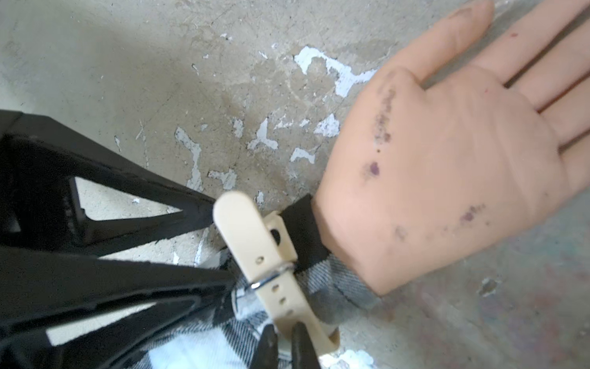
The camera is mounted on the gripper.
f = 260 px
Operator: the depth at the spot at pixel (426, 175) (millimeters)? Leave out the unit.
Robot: 108
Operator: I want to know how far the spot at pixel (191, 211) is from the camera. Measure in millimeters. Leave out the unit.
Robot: 130
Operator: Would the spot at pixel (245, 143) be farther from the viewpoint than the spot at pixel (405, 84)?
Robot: yes
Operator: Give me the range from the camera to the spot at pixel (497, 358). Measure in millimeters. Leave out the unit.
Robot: 125
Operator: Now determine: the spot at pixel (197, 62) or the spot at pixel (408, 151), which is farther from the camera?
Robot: spot at pixel (197, 62)
